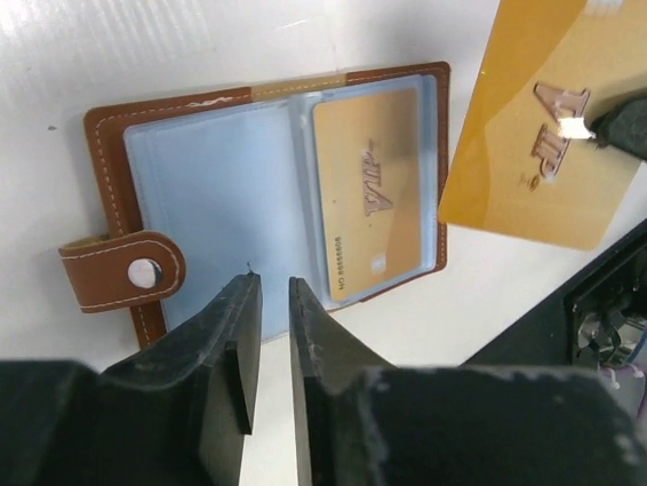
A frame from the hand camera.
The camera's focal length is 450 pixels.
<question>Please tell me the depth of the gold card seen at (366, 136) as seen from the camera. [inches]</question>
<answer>Approx. 7.3 in.</answer>
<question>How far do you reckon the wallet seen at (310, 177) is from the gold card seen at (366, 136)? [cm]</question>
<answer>Approx. 3.1 cm.</answer>
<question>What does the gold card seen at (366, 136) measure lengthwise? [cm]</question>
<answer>Approx. 8.6 cm.</answer>
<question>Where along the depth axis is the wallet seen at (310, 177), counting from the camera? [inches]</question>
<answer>Approx. 7.0 in.</answer>
